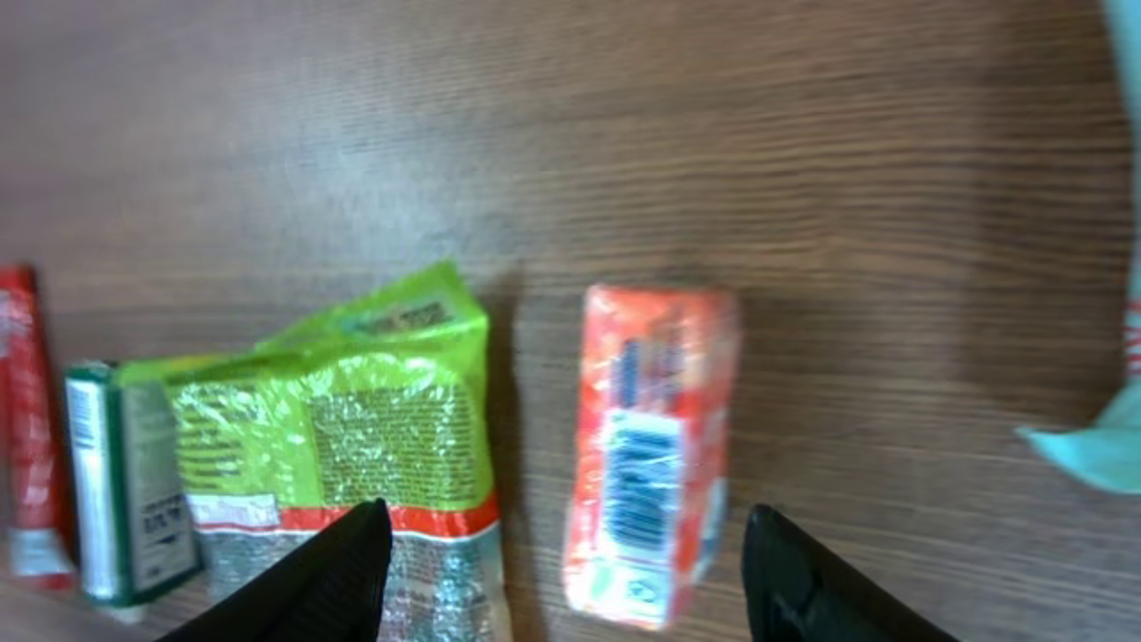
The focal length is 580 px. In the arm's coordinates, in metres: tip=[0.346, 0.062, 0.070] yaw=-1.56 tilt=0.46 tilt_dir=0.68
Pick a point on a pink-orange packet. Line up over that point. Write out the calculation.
Pink-orange packet: at (664, 332)
Going straight down, the gripper lands at: (605, 473)
Gap right in the picture ≈ 0.012 m
Gap up in the picture ≈ 0.031 m
Picture right, in the arm's axes = (cos(yaw), sin(yaw)) = (cos(-1.56), sin(-1.56)) = (0.011, -1.000)
Picture up, in the arm's axes = (-sin(yaw), cos(yaw)) = (1.000, 0.011)
Move = gap right × picture right + gap up × picture up = 0.012 × (0.011, -1.000) + 0.031 × (1.000, 0.011) = (0.031, -0.012) m
Target = tip + move = (0.346, 0.062) + (0.031, -0.012) = (0.377, 0.050) m
Distance to move = √(0.031² + (-0.012)²) = 0.033 m
Lined up to begin with (within 0.02 m)? 0.033 ≥ 0.02, so no
